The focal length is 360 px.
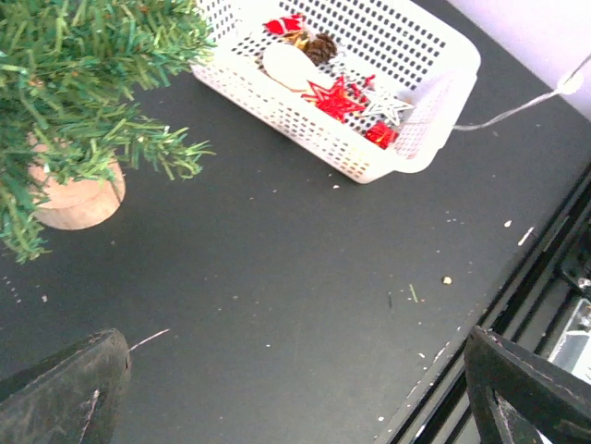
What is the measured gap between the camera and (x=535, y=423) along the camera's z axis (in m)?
0.068

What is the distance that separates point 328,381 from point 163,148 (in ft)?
0.883

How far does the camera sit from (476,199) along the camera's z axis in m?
0.509

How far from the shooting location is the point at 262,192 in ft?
1.429

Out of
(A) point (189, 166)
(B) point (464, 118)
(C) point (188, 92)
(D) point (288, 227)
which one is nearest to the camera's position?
(A) point (189, 166)

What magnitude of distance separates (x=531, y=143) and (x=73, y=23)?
643 millimetres

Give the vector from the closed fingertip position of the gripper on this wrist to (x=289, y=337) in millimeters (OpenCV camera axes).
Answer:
(-8, 83, 277)

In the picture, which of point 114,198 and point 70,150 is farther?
point 114,198

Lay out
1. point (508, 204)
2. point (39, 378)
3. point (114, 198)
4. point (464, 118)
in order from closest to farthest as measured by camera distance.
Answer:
1. point (39, 378)
2. point (114, 198)
3. point (508, 204)
4. point (464, 118)

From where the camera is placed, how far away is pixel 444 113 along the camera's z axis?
1.360 ft

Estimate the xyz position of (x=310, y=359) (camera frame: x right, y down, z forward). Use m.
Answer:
(0.014, 0.137, 0.369)

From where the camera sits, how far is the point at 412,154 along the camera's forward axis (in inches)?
15.75

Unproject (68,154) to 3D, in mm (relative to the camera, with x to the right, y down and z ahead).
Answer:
(-116, -36, 184)

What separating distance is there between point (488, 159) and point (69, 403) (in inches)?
23.58

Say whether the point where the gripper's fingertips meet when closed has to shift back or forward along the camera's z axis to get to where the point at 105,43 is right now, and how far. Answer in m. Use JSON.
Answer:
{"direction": "forward", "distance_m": 0.096}

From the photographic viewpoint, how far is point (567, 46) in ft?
2.205

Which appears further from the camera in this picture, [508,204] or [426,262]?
[508,204]

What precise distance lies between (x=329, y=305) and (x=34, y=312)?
0.284 metres

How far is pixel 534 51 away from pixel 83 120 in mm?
831

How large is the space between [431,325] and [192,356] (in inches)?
10.38

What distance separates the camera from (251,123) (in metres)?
0.474

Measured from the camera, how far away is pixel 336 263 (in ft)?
1.374

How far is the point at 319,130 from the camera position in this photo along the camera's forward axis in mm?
406

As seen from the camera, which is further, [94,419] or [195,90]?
[195,90]

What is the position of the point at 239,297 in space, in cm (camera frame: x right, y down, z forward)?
(-6.0, 7.6, 37.8)

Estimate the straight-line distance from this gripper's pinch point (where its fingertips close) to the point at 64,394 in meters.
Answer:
0.053

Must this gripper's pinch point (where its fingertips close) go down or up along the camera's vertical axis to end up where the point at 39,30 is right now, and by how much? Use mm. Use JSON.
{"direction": "up", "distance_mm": 124}
